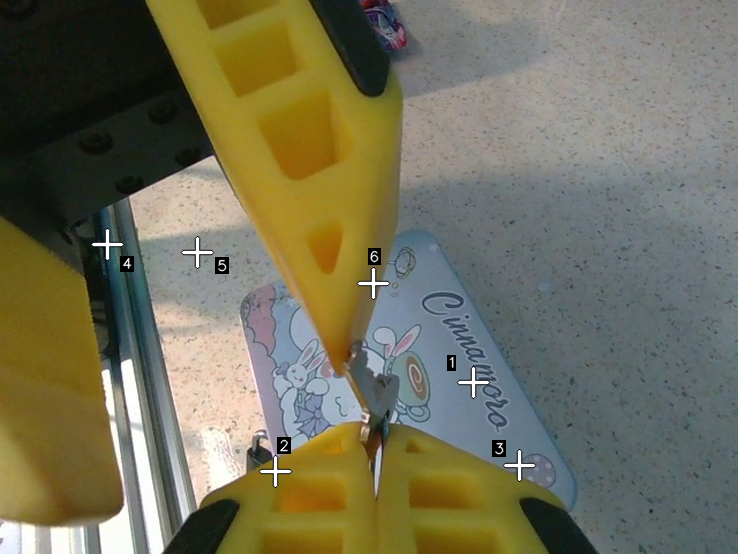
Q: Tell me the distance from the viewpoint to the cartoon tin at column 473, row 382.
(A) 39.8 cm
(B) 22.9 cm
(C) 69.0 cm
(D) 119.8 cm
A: B
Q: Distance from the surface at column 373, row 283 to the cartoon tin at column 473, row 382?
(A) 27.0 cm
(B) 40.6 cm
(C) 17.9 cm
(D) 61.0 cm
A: C
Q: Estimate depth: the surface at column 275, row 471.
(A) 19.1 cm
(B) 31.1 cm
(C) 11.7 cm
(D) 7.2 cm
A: D
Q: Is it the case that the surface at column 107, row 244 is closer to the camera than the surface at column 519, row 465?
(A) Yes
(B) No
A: B
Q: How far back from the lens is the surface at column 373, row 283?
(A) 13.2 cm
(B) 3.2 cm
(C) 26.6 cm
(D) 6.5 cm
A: D
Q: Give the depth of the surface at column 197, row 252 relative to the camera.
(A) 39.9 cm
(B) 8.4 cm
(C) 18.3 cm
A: A
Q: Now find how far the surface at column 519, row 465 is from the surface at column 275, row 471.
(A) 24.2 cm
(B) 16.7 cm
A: B
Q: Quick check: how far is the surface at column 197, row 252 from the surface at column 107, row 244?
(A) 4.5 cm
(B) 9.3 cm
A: B
